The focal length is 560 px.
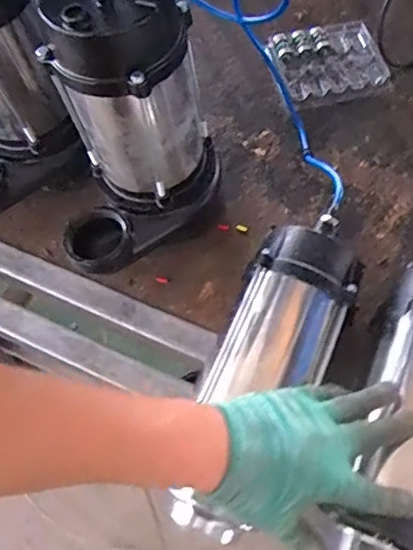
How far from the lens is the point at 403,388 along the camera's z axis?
53.3cm

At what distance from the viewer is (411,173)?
74.8 cm

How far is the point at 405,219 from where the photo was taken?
2.357ft

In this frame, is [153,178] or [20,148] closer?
[153,178]

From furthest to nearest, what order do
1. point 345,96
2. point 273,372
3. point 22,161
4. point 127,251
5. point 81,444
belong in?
point 345,96 → point 22,161 → point 127,251 → point 273,372 → point 81,444

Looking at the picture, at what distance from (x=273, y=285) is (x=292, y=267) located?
0.090 ft

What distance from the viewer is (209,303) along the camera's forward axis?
0.70 metres

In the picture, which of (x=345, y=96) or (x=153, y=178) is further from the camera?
(x=345, y=96)

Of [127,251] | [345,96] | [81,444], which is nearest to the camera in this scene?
[81,444]

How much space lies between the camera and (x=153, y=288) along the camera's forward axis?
71.5 centimetres

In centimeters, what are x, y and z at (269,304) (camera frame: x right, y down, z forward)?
(6.5, 2.8, 57.6)

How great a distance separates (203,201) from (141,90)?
20.8 centimetres

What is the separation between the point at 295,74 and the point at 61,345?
1.677 feet

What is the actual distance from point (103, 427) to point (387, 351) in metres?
0.29

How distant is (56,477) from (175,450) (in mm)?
82

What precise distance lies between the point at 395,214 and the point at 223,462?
0.43 metres

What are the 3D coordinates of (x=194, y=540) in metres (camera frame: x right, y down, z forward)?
(-0.023, 0.585, 1.341)

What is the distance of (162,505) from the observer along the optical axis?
4.282 ft

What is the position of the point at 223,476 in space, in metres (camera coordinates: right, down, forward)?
(0.013, 0.143, 0.425)

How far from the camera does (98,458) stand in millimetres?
414

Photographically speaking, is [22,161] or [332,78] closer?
[22,161]

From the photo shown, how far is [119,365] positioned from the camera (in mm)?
683

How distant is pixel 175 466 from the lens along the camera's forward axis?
16.69 inches
